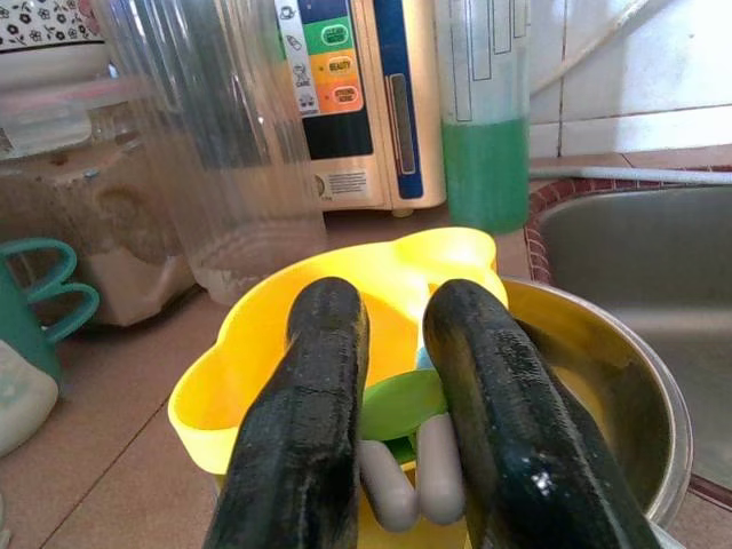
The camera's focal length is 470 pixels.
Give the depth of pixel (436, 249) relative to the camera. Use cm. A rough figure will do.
20 cm
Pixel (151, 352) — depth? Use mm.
269 mm
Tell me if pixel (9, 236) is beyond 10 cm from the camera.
Yes
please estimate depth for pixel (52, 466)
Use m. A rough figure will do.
0.20 m
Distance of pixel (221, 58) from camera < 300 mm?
Yes
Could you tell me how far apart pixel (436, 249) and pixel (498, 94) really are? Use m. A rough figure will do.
0.15 m
